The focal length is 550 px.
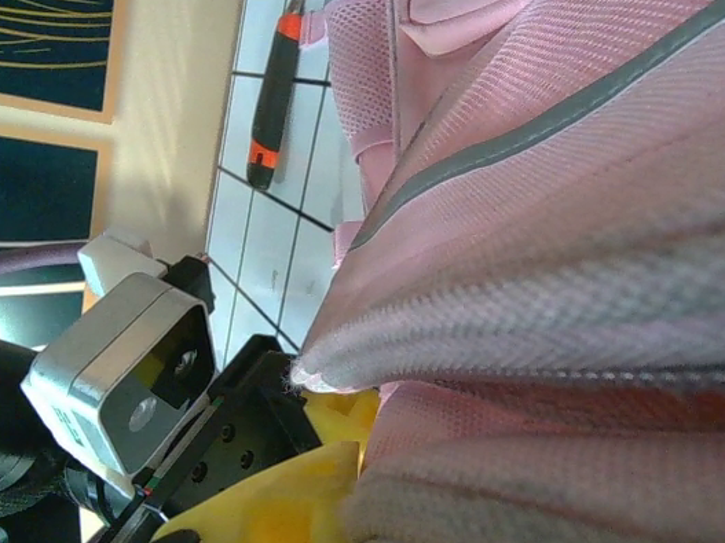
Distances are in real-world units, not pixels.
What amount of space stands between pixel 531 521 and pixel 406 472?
0.018 m

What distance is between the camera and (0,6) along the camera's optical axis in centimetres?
51.4

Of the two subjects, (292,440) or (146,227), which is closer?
(292,440)

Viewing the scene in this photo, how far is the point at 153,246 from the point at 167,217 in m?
0.041

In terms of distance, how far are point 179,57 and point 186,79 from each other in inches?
0.96

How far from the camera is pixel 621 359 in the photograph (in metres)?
0.060

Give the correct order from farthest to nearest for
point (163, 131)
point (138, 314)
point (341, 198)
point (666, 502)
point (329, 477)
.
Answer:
point (163, 131) > point (341, 198) > point (138, 314) > point (329, 477) > point (666, 502)

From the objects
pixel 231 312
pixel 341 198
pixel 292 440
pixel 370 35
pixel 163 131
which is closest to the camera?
pixel 292 440

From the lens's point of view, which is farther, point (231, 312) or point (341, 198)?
point (231, 312)

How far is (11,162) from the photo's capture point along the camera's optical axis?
0.562 m

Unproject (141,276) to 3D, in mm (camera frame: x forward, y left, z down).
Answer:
(155, 64, 2)

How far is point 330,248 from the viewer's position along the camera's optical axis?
389 millimetres

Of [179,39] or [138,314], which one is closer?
[138,314]

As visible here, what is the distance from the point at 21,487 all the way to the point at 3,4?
509 millimetres

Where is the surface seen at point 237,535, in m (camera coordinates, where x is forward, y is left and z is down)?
(0.064, 0.015, 0.031)

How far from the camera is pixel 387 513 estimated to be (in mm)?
65

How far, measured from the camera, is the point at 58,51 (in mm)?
550

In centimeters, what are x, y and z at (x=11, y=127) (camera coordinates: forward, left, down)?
(55.2, 36.3, -14.9)

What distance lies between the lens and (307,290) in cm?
41.6

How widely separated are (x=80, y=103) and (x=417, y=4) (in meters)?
0.470

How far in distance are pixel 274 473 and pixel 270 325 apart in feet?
1.299

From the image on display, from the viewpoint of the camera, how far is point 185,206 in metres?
0.673

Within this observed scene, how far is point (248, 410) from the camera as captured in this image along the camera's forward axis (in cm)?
19.2
